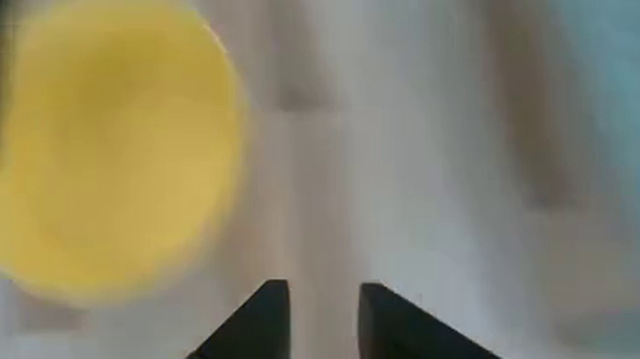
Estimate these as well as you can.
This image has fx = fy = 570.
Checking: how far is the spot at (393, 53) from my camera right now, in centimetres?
36.3 cm
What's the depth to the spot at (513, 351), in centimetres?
31.0 cm
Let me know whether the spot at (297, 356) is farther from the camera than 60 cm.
no
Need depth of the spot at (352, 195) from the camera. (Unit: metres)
0.341 m
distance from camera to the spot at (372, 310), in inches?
3.7 in
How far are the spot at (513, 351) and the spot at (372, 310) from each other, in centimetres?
24.7 cm
